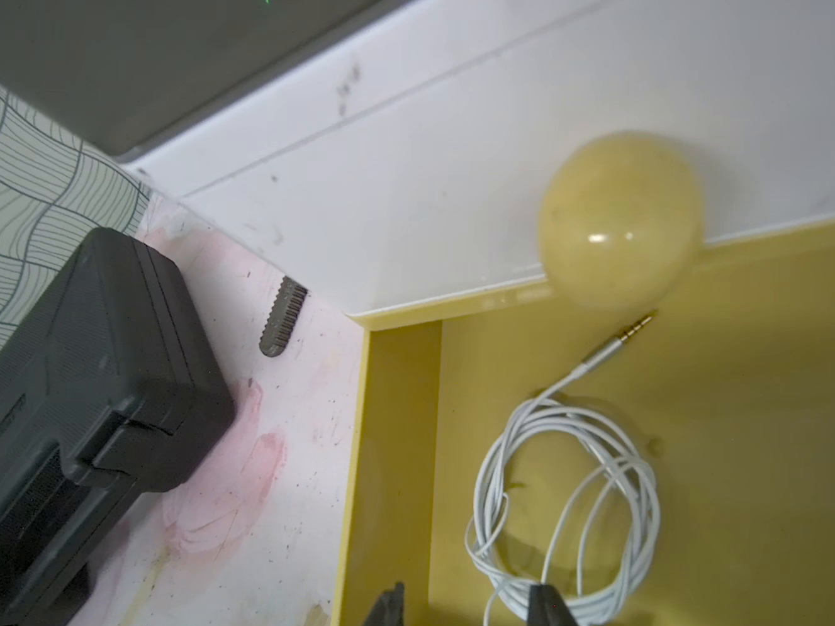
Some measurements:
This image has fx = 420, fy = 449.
how much to nudge the hand left or right for the flat black case at column 59, row 450
A. right 239 millimeters B. left 239 millimeters
=> B.
the wired earphones at column 605, row 604 less than 100 millimeters from the end effector fingertips
A. Yes B. No
=> A.
Estimate depth: the flat black case at column 59, row 450.
A. 248 millimeters B. 122 millimeters
=> A.
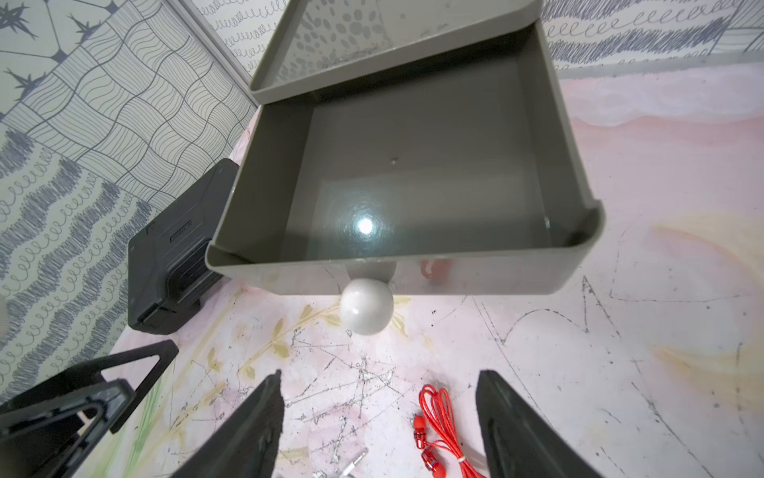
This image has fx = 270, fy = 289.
how much to nudge the hand left or right for the white knob
Report lengths in mm.
=> left 7 millimeters
the open grey drawer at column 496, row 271 less than 100 millimeters from the end effector fingertips
A. Yes B. No
=> A.
Estimate depth: the white knob.
A. 133 millimeters B. 191 millimeters
=> A.
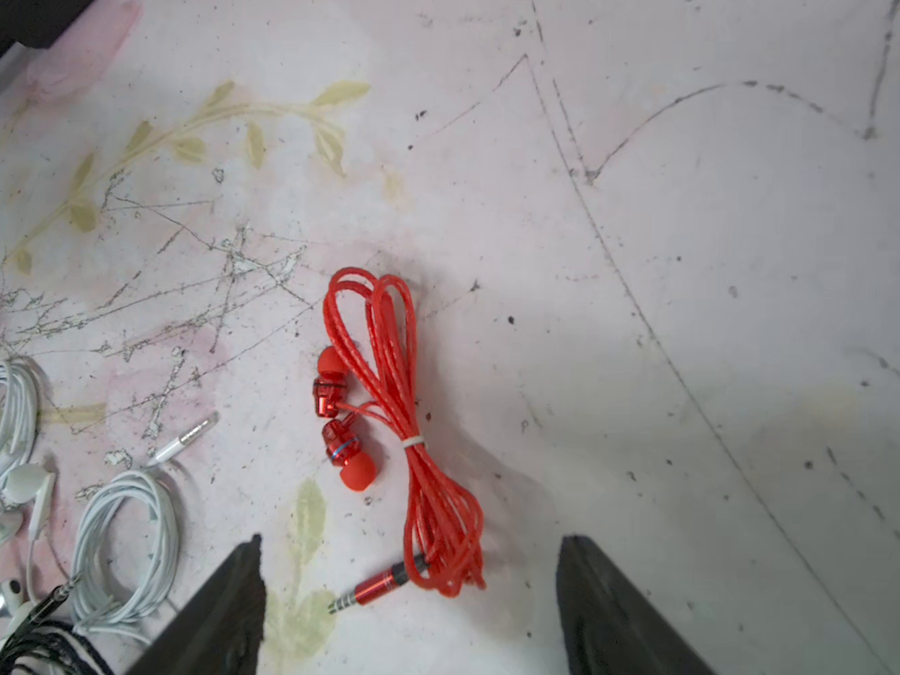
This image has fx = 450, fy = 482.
how much to nudge the hand left or right for the red earphone coil at column 398, row 415
Report lengths in mm.
=> left 4 millimeters
Estimate depth: the red earphone coil at column 398, row 415.
A. 66 millimeters B. 139 millimeters
=> B.
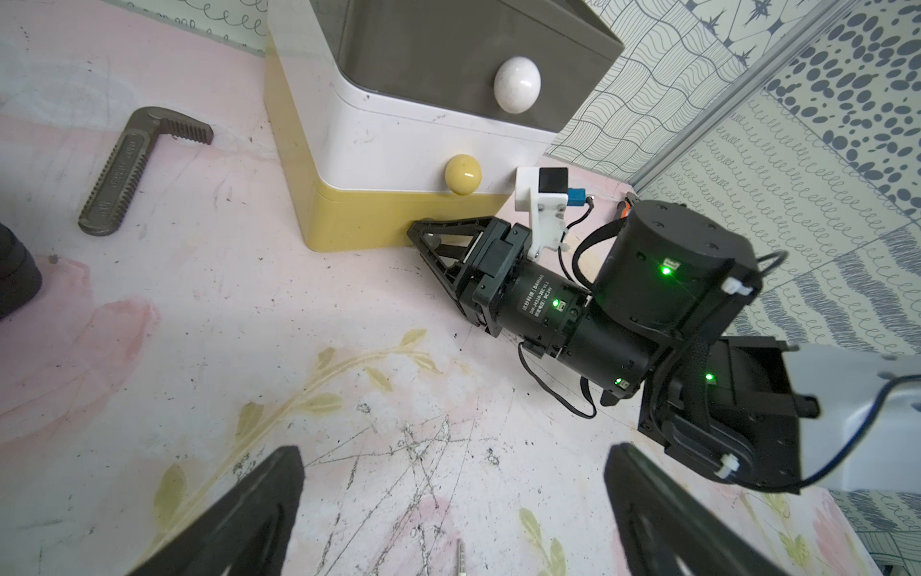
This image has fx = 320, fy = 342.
how much to nudge the hand left or right for the earphone plug at column 461, row 553
Report lengths in mm.
=> right 5 millimeters
Estimate depth: the earphone plug at column 461, row 553.
A. 218 millimeters B. 149 millimeters
=> A.
